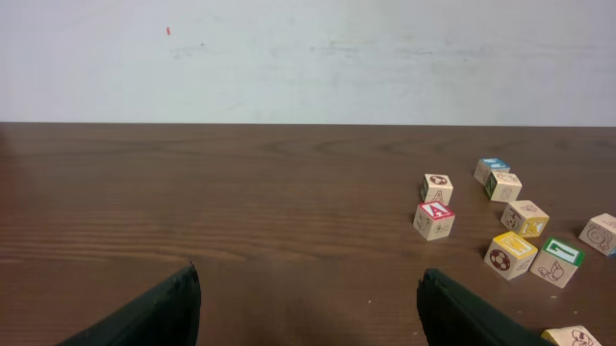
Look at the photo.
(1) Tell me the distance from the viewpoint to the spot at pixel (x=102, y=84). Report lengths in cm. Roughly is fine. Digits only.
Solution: 55
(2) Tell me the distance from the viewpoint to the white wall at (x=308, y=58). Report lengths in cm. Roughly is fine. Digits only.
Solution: 54
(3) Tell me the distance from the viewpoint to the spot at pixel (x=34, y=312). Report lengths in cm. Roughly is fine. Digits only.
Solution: 26
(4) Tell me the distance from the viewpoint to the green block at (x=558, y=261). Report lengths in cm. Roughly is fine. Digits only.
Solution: 29
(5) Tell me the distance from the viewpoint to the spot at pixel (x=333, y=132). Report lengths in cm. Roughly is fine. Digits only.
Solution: 58
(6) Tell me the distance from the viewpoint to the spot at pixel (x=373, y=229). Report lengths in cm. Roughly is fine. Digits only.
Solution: 36
